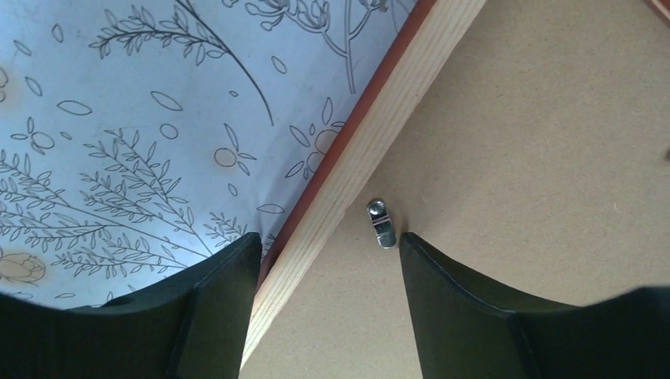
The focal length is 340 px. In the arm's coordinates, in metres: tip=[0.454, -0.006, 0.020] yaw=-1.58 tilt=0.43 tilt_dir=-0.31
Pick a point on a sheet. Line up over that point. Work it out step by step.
Sheet: at (178, 100)
Going straight down, the gripper lands at: (330, 232)
Offset right in the picture ≈ -0.056 m
Offset up in the picture ≈ 0.058 m
Picture right, in the arm's axes = (cos(yaw), sin(yaw)) = (cos(-1.58), sin(-1.58)) = (-0.009, -1.000)
Picture up, in the arm's axes = (-sin(yaw), cos(yaw)) = (1.000, -0.009)
Move = offset right * picture right + offset up * picture up = -0.056 * (-0.009, -1.000) + 0.058 * (1.000, -0.009) = (0.059, 0.055) m
Goal = tip + move = (0.454, -0.006) + (0.059, 0.055) = (0.513, 0.049) m
Distance to move = sqrt(0.059^2 + 0.055^2) = 0.081 m
Already lined up (within 0.02 m)? 0.081 >= 0.02, so no
